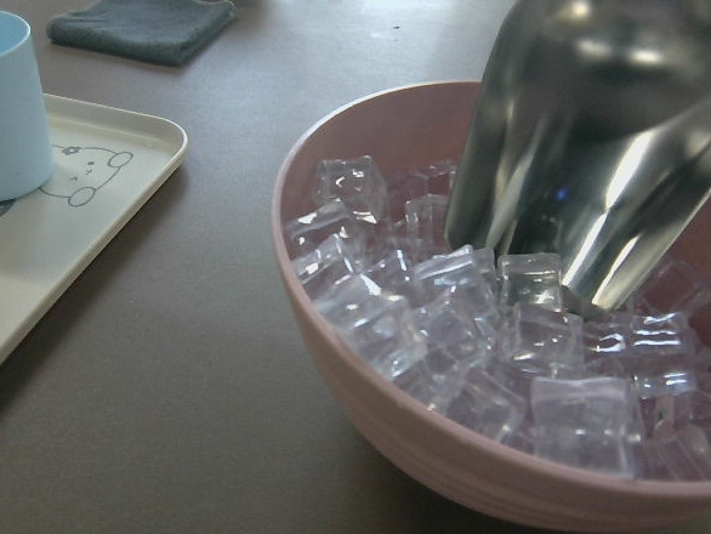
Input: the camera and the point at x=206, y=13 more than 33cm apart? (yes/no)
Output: yes
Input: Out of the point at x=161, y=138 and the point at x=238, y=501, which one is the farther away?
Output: the point at x=161, y=138
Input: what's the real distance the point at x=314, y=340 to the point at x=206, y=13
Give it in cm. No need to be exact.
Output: about 46cm
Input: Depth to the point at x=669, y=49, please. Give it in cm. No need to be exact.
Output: about 19cm
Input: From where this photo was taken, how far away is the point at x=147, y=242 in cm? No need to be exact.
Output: about 31cm
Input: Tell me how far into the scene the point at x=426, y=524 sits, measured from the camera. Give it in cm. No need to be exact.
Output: about 21cm
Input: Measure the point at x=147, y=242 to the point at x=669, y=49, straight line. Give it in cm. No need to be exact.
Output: about 26cm
